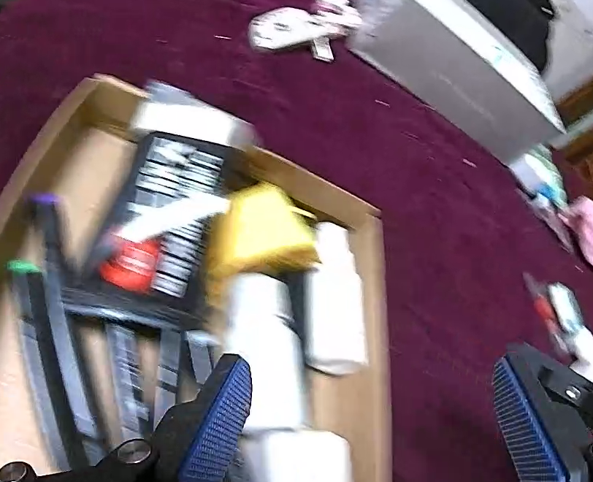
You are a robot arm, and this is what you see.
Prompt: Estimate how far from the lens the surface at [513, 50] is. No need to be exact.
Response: The depth of the surface at [513, 50] is 0.59 m.

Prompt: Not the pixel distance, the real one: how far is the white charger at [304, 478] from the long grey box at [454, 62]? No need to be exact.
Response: A string stretched from the white charger at [304, 478] to the long grey box at [454, 62] would measure 0.44 m.

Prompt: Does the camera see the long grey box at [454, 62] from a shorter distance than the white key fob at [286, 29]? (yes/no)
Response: no

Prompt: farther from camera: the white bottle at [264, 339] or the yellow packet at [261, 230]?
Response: Of the pair the white bottle at [264, 339] and the yellow packet at [261, 230], the one farther out is the yellow packet.

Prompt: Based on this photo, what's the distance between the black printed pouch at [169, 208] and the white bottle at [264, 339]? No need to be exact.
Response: Measured point to point, the black printed pouch at [169, 208] and the white bottle at [264, 339] are 0.07 m apart.

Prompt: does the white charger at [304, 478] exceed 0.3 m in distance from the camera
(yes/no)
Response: no

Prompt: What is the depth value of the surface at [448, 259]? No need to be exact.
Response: The z-distance from the camera to the surface at [448, 259] is 0.38 m.

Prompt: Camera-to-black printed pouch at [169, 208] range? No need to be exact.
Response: The black printed pouch at [169, 208] is at a depth of 0.19 m.

